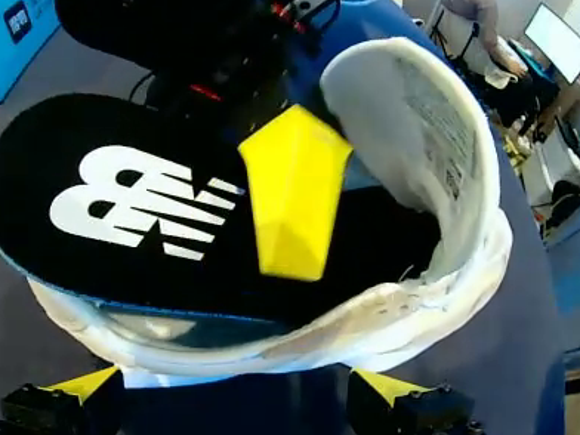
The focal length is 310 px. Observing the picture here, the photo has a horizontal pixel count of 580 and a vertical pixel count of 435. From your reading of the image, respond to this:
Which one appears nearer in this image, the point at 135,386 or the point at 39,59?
the point at 135,386

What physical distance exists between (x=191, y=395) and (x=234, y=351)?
0.303 feet

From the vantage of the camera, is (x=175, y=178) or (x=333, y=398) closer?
(x=175, y=178)

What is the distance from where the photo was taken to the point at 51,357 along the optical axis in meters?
0.143

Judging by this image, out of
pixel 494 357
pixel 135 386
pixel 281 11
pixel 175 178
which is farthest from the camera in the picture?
pixel 494 357

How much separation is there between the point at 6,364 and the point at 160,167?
20.1 centimetres

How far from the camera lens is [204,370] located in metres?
0.094

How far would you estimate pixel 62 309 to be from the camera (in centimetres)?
7.6

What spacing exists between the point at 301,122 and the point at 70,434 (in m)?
0.098

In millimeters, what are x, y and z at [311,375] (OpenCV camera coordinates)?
(16, 96, 175)

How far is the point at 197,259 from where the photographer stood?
0.237 feet

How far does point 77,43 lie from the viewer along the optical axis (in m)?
0.315

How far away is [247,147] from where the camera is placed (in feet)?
0.271

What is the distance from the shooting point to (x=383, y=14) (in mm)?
496

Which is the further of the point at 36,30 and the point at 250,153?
the point at 36,30

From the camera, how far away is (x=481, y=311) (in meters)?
0.222

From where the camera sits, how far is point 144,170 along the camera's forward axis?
70 mm

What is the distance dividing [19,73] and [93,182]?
0.419 meters

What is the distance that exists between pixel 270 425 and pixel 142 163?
0.163m

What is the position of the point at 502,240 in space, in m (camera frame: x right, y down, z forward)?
(0.142, 0.010, 0.173)

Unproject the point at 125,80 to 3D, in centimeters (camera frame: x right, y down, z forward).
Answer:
(-16.7, -15.3, 27.8)

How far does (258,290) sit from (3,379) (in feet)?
0.678

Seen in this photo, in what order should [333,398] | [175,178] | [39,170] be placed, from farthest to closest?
1. [333,398]
2. [175,178]
3. [39,170]
